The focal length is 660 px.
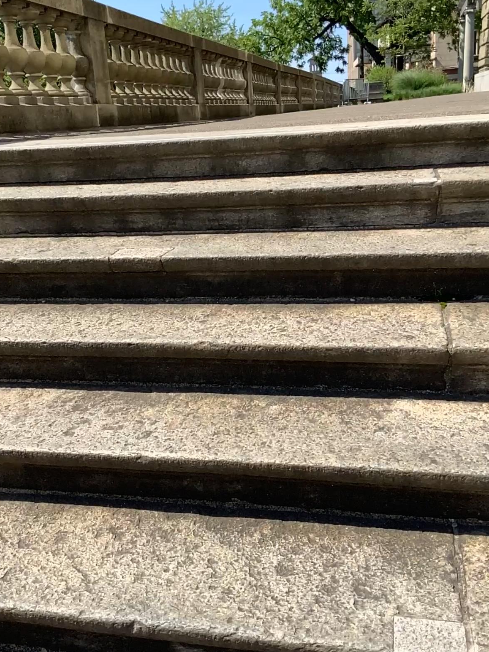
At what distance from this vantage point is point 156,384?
1.78 metres

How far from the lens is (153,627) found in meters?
1.20

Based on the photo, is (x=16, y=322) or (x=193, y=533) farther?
(x=16, y=322)

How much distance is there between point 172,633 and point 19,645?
335 mm

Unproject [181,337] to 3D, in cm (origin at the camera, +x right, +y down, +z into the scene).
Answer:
(-16, 3, 171)

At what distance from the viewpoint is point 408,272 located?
6.17ft

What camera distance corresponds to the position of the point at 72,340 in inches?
69.4

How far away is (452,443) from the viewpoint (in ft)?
4.55

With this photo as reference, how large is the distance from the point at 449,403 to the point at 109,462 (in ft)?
2.61

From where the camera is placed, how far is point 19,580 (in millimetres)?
1289

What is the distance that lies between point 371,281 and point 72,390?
0.89 meters

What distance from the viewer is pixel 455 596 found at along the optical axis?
117 cm

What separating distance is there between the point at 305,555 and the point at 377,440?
288 millimetres

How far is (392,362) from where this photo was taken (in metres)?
1.60

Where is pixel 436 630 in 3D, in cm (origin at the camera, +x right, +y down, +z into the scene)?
(32, 50, 110)

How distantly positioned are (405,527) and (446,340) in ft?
1.48

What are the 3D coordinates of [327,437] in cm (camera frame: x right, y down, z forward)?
(18, 24, 145)

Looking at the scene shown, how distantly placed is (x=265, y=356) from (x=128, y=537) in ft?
1.76

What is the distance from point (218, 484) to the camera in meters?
1.46
